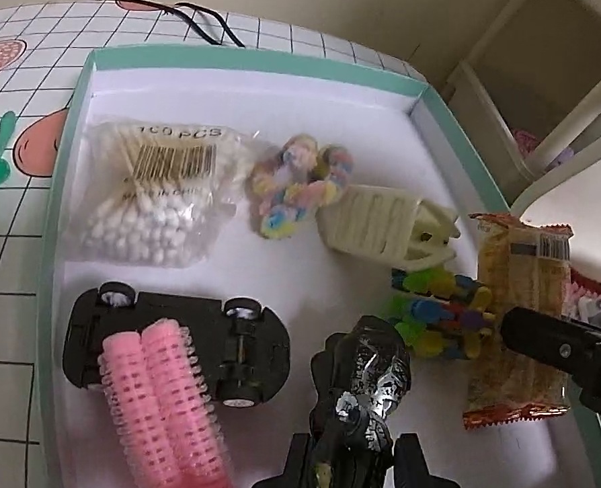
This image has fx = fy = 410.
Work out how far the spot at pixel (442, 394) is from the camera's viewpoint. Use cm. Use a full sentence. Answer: The spot at pixel (442, 394) has a depth from the camera of 16.6 centimetres.
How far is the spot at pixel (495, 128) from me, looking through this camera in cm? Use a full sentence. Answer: Along the camera's viewing axis, the spot at pixel (495, 128) is 35.4 centimetres out.
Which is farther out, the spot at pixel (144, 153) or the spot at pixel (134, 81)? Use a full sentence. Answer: Looking at the spot at pixel (144, 153) and the spot at pixel (134, 81), the one further back is the spot at pixel (134, 81).
